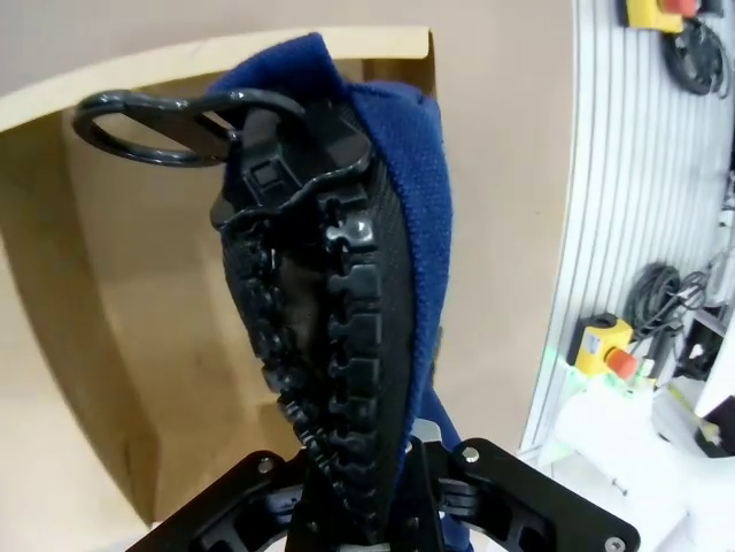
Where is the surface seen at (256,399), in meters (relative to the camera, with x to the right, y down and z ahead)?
(-0.078, 0.082, 0.279)

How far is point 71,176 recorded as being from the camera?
0.185 m

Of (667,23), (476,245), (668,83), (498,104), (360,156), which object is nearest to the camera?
(360,156)

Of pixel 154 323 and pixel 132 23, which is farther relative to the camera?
pixel 154 323

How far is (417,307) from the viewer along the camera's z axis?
0.252 feet

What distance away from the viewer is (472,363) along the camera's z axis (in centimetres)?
33.4

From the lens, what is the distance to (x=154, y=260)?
22.1cm

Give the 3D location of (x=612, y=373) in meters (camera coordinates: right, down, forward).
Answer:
(0.361, 0.133, 0.530)

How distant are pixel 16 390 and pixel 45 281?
5.3cm

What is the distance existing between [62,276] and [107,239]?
0.045 m

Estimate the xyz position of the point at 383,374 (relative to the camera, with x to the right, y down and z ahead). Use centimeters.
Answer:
(0.3, 1.7, 7.4)

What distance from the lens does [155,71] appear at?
0.115 meters

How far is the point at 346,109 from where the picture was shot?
0.256ft

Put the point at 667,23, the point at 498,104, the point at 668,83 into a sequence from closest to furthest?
the point at 498,104
the point at 667,23
the point at 668,83

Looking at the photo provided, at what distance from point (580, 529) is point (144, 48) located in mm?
265

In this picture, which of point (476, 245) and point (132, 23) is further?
point (476, 245)

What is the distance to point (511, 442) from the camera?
401 millimetres

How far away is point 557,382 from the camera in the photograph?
1.986 feet

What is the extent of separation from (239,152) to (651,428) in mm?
684

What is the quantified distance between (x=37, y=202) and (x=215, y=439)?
0.634ft

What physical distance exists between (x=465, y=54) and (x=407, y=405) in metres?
0.234

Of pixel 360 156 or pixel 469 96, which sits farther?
pixel 469 96

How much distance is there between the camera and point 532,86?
254mm
